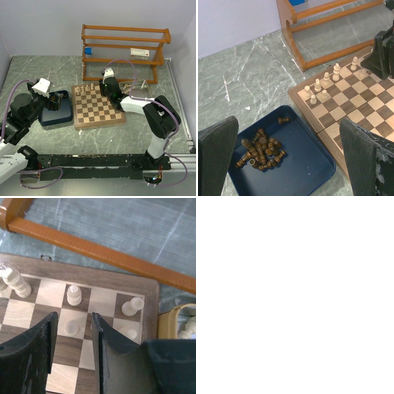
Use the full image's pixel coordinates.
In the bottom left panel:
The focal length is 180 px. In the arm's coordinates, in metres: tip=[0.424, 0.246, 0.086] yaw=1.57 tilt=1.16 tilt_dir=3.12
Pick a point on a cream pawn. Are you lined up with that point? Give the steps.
Cream pawn: pixel (70, 328)
Where the gripper would land if lowered vertically: (74, 324)
Error right in the image ≈ -0.004 m
Error up in the image ≈ -0.003 m
Image right, in the arm's axes = (cos(yaw), sin(yaw)) = (cos(1.57), sin(1.57)) = (0.001, 1.000)
Image up, in the arm's axes = (-sin(yaw), cos(yaw)) = (-1.000, 0.001)
Move = error right · image right + error up · image up = -0.004 · (0.001, 1.000) + (-0.003) · (-1.000, 0.001) = (0.003, -0.004) m
New position = tip + move = (0.424, 0.246) + (0.003, -0.004) = (0.427, 0.242) m
Length of the move = √(0.003² + (-0.004)²) = 0.005 m
Lined up (within 0.02 m)? 0.005 < 0.02, so yes
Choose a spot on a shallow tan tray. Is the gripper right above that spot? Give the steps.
Shallow tan tray: pixel (166, 320)
Where the gripper would land if lowered vertically: (74, 324)
Error right in the image ≈ 0.100 m
Error up in the image ≈ 0.004 m
Image right, in the arm's axes = (cos(yaw), sin(yaw)) = (cos(1.57), sin(1.57)) = (0.001, 1.000)
Image up, in the arm's axes = (-sin(yaw), cos(yaw)) = (-1.000, 0.001)
Move = error right · image right + error up · image up = 0.100 · (0.001, 1.000) + 0.004 · (-1.000, 0.001) = (-0.004, 0.100) m
New position = tip + move = (0.424, 0.246) + (-0.004, 0.100) = (0.420, 0.346) m
Length of the move = √((-0.004)² + 0.100²) = 0.100 m
Lined up (within 0.02 m)? 0.100 ≥ 0.02, so no
